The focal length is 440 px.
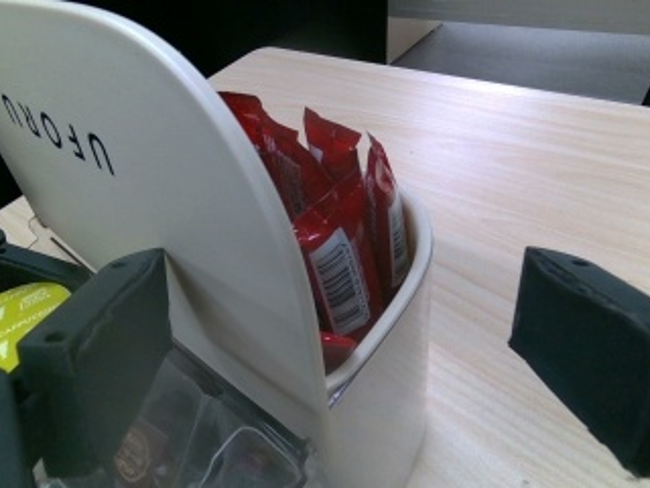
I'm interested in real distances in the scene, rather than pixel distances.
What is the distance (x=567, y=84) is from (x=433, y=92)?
1343 millimetres

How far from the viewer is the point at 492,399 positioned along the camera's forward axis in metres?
0.226

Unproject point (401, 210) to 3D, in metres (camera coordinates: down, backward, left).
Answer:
(-0.009, -0.122, -0.021)

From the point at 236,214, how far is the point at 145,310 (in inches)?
0.96

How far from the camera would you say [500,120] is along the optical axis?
1.289 feet

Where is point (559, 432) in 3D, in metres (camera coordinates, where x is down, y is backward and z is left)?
(0.088, -0.210, -0.109)

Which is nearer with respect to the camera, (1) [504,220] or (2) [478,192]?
(1) [504,220]

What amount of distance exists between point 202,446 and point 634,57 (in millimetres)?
1934

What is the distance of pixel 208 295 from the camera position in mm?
87

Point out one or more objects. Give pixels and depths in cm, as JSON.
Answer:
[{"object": "lid", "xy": [126, 161], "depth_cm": 8.9}]

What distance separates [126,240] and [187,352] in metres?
0.044

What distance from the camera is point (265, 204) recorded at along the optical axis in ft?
0.229

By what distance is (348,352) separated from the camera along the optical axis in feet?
0.332

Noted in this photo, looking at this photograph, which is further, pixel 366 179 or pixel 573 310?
pixel 366 179

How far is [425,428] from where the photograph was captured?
0.684 ft

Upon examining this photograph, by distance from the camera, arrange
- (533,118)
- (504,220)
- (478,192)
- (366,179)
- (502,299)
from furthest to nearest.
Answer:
(533,118) → (478,192) → (504,220) → (502,299) → (366,179)

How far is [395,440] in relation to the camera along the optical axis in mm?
160

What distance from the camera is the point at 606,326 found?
0.072m
